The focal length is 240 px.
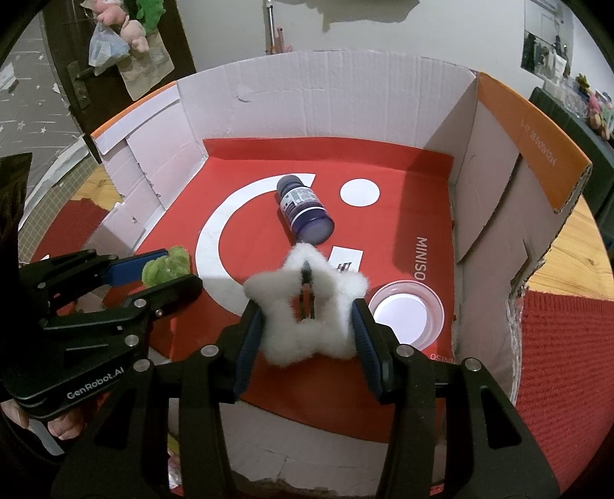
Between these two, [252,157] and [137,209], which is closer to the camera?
[137,209]

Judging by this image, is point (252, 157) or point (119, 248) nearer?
point (119, 248)

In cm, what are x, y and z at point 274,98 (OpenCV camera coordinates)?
(-2.7, -12.9, 17.9)

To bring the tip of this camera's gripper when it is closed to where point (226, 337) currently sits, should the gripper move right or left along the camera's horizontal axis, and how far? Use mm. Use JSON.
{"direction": "left", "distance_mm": 31}

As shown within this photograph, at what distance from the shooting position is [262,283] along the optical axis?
0.377 feet

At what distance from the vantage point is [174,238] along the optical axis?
186 mm

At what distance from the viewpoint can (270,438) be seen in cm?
8.5

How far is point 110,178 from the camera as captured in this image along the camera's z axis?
147mm

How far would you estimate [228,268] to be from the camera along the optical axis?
15.9 cm

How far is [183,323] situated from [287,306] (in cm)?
7.8

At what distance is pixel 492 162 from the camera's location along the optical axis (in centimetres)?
10.0

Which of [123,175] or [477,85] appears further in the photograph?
[123,175]

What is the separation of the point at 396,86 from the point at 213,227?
18.4 centimetres

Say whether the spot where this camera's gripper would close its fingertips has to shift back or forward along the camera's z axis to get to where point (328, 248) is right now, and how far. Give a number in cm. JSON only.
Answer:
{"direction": "forward", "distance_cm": 3.1}

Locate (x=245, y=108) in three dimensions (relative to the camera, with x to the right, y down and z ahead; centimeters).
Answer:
(-5.7, -13.0, 19.3)

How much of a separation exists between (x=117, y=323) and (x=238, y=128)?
0.670ft

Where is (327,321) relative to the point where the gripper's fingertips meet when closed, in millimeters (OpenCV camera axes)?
(9, 0, -20)

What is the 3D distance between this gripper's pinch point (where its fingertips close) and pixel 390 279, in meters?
0.05

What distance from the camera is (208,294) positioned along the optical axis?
14.8cm

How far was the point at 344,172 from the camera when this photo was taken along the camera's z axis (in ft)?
0.66

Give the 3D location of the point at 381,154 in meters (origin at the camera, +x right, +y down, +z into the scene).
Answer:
(0.066, -0.078, 0.187)

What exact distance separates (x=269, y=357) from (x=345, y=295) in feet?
0.16

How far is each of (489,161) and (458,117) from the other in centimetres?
5.2

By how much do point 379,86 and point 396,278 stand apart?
0.459 feet

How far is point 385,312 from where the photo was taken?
0.394 ft

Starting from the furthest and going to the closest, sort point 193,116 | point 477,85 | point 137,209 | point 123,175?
point 193,116 > point 137,209 > point 123,175 > point 477,85

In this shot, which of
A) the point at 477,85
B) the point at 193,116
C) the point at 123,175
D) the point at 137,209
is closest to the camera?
the point at 477,85
